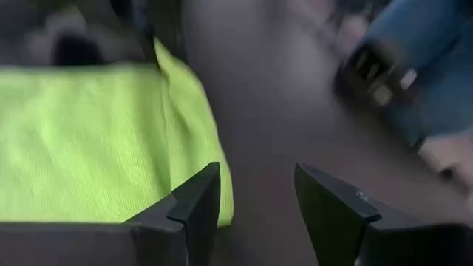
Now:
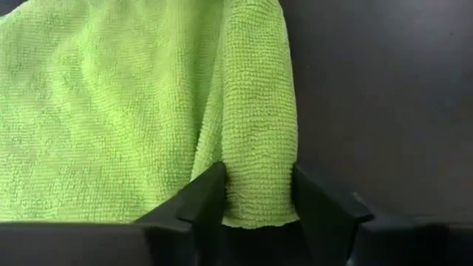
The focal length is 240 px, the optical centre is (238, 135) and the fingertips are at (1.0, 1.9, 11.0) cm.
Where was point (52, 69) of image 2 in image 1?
[10, 134]
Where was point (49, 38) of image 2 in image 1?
[4, 110]
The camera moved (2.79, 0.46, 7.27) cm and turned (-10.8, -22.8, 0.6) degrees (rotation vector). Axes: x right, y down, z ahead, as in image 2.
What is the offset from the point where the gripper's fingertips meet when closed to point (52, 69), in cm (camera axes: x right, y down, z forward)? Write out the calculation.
Match in image 1: (10, 134)
Lens distortion: small
Without the rotation = (10, 134) rotated by (10.8, 22.8, -0.6) degrees = (145, 95)
Disparity in x = 145 − 52 = 93 px
Pixels from centre = 145 − 238 = -93 px
Depth = (focal length × move right − pixels from centre × move ahead) ÷ disparity = (240 × 2.79 − (-93) × 7.27) ÷ 93 = (669.6 − (-676.11)) ÷ 93 = 1345.71 ÷ 93 = 14.5 cm
Right of the camera ≈ -11.4 cm
Down from the camera ≈ -4.0 cm
Offset = (right, down, depth) − fingertips = (-11.4, -4.0, 14.5) − (1.0, 1.9, 11.0) = (-12.4, -5.9, 3.5) cm
If I closed now, would that point be between the fingertips? no
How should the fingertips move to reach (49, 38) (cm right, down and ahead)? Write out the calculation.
Match in image 1: (4, 110)
Lens distortion: small
Without the rotation = (4, 110) rotated by (10.8, 22.8, -0.6) degrees = (139, 76)
Disparity in x = 139 − 49 = 90 px
Pixels from centre = 139 − 238 = -99 px
Depth = (focal length × move right − pixels from centre × move ahead) ÷ disparity = (240 × 2.79 − (-99) × 7.27) ÷ 90 = (669.6 − (-719.73)) ÷ 90 = 1389.33 ÷ 90 = 15.4 cm
Right of the camera ≈ -12.3 cm
Down from the camera ≈ -6.3 cm
Offset = (right, down, depth) − fingertips = (-12.3, -6.3, 15.4) − (1.0, 1.9, 11.0) = (-13.3, -8.2, 4.4) cm
If I closed now, would that point be between the fingertips? no
